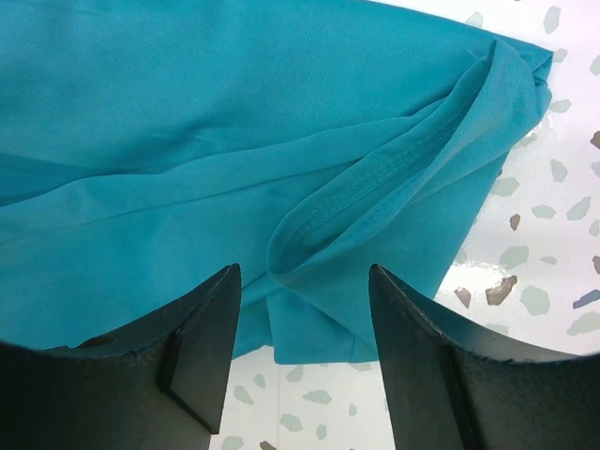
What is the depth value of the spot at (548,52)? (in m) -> 0.165
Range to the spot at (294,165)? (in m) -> 0.175
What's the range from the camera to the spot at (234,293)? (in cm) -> 13.7
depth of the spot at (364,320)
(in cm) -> 19.5
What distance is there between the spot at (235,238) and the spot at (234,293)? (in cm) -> 5.4
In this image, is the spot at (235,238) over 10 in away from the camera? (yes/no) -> no
